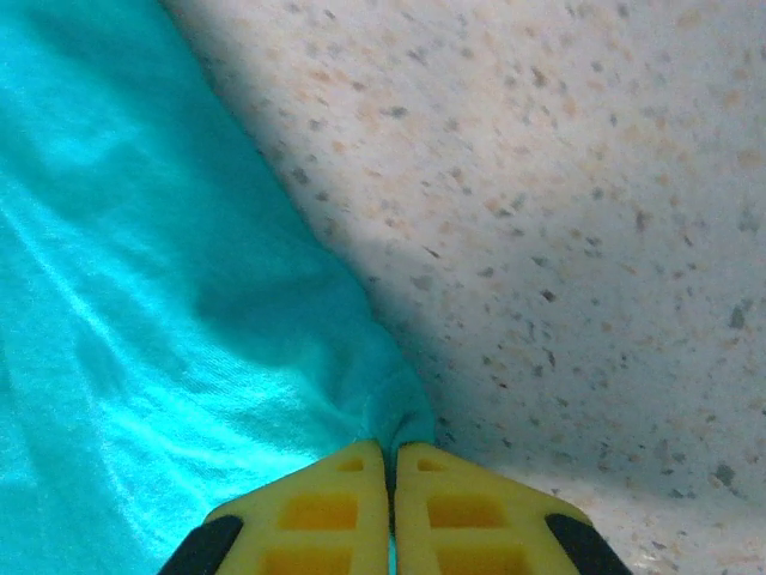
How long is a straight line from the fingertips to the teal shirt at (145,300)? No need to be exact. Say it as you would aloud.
Seven centimetres
